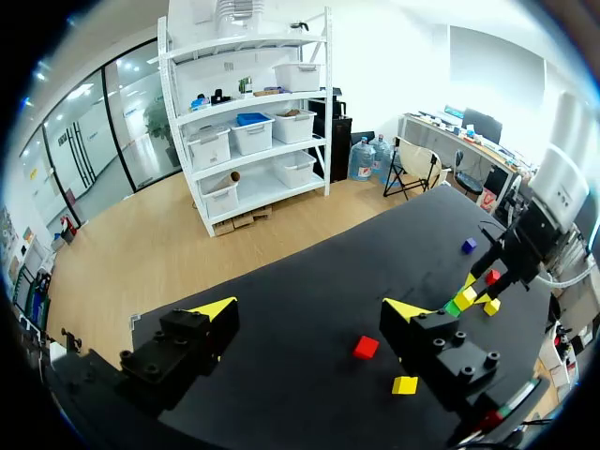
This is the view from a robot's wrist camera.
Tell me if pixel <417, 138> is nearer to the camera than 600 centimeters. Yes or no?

yes

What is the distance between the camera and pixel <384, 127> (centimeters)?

222.3 centimeters

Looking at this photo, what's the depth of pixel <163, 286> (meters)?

1.111 meters

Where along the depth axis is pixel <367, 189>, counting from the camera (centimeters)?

193.2 centimeters

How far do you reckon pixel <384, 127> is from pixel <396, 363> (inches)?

104.6 inches

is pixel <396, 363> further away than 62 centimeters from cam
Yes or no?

no

